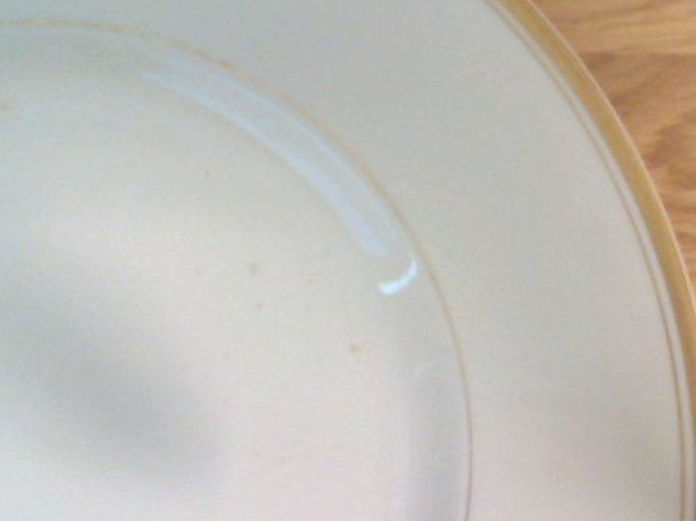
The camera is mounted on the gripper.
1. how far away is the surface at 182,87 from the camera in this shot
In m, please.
0.181 metres
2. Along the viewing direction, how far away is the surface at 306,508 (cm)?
18.1 centimetres
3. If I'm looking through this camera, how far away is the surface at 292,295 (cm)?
18.2 centimetres
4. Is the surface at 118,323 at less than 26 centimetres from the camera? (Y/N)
Y
